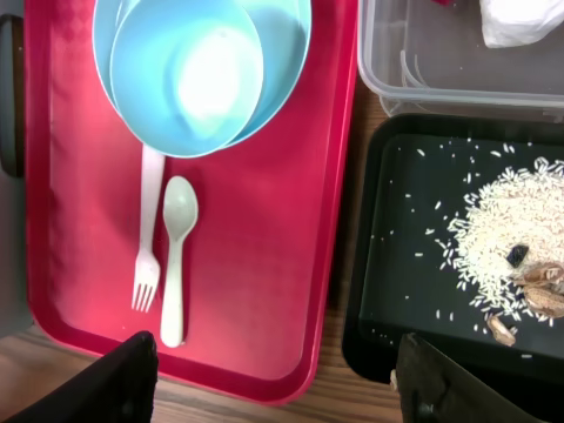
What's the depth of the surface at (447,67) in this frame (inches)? The surface at (447,67) sits about 10.4 inches away.
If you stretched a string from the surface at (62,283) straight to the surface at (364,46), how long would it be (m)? Straight line: 0.365 metres.
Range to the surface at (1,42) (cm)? Around 33.5 centimetres.
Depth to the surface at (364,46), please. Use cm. Approximately 18.3 centimetres.
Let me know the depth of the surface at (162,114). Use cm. Roughly 31.3 centimetres from the viewpoint.
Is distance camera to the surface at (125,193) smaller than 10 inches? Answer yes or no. no
